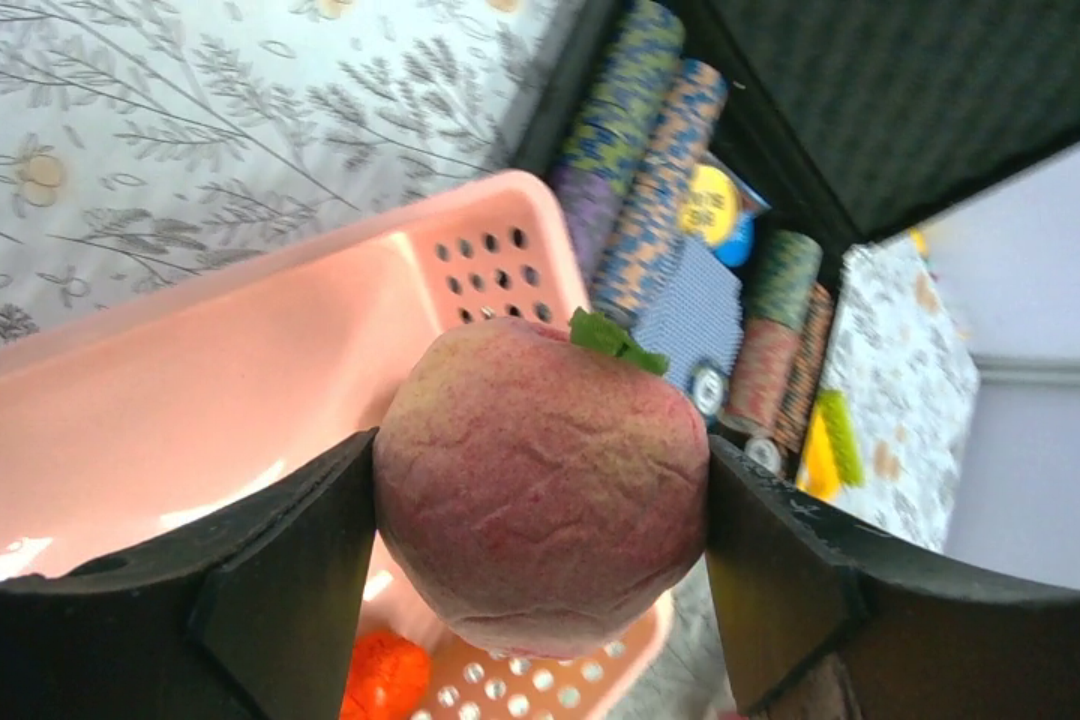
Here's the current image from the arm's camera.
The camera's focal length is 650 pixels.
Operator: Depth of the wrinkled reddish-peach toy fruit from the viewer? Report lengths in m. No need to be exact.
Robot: 0.12m.
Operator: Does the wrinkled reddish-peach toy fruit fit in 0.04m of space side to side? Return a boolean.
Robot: false
